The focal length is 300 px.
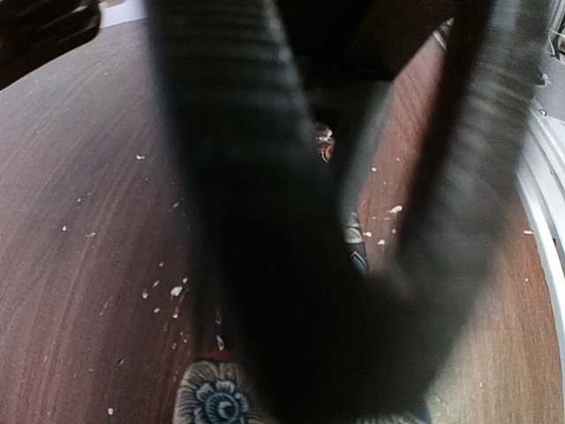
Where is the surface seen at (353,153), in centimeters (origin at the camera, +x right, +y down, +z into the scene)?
(1.9, -2.0, 8.4)

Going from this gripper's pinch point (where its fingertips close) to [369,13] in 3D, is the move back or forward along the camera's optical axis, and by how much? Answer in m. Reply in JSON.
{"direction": "back", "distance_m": 0.031}

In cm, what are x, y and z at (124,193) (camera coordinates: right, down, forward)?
(-9.8, -1.6, 15.6)

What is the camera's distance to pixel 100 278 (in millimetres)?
124

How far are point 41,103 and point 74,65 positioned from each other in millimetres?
104

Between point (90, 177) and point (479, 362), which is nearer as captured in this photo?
point (479, 362)

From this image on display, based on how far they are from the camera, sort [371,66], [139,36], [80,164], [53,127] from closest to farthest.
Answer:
1. [371,66]
2. [80,164]
3. [53,127]
4. [139,36]

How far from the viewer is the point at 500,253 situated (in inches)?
5.01

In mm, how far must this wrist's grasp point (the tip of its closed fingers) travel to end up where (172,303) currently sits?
60

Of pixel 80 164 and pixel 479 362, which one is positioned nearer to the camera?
pixel 479 362

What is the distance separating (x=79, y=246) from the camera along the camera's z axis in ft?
0.444

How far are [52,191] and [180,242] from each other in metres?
0.120

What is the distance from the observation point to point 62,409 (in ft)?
0.280

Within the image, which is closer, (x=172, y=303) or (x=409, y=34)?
(x=409, y=34)

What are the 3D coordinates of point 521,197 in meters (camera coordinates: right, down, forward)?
(0.147, -0.015, 0.149)

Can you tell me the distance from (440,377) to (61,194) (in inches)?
9.30

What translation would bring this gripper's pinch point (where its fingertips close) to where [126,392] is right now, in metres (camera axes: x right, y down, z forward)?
(-0.067, 0.016, 0.001)

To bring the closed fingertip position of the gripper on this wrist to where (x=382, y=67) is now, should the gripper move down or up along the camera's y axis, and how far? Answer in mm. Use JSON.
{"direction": "up", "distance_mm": 103}

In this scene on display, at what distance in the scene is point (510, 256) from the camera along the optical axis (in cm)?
12.6

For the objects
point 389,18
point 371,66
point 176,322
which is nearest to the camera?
point 389,18

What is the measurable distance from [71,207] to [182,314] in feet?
0.361

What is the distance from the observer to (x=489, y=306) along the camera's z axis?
11.2cm

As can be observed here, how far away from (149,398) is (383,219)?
0.133 metres

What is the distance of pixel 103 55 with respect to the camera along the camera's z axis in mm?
318

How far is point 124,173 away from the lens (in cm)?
16.7

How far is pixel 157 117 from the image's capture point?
0.662ft

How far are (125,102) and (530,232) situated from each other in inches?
12.51
